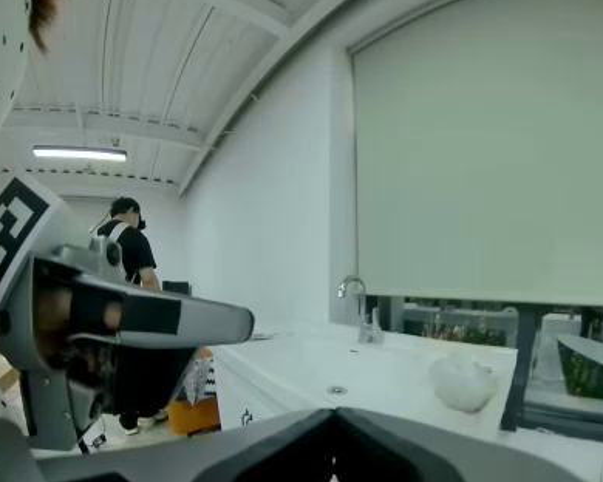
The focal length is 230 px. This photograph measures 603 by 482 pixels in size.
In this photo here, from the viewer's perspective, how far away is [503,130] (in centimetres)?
66.3

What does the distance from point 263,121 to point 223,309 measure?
2056 mm

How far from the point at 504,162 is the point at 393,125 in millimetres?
574

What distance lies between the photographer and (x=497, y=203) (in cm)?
66.5

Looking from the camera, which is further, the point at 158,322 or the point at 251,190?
the point at 251,190

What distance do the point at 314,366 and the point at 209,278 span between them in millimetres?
2221

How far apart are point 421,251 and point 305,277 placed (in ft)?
1.955

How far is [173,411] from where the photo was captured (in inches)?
39.20

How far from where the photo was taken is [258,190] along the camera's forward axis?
1763 mm

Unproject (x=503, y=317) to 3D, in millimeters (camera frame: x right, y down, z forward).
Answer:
(1101, 374, 931)

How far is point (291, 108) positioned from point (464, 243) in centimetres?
138.7

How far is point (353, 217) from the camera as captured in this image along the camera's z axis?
1213 mm

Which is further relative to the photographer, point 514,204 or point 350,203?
point 350,203

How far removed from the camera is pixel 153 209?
412.9 centimetres

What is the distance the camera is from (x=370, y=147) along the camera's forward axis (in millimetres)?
1186

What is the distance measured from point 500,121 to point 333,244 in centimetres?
88.4

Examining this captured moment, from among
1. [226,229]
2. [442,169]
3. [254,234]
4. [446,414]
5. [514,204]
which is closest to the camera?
[446,414]

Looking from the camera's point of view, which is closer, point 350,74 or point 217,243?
point 350,74

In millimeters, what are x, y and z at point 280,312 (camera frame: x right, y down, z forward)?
(-134, 432, 1361)

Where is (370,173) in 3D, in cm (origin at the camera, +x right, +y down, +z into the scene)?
(34.5, -35.6, 116.8)

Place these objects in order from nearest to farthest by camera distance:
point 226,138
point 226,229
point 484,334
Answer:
1. point 484,334
2. point 226,229
3. point 226,138

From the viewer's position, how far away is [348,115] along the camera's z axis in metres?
1.306

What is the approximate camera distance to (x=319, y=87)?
4.366 ft
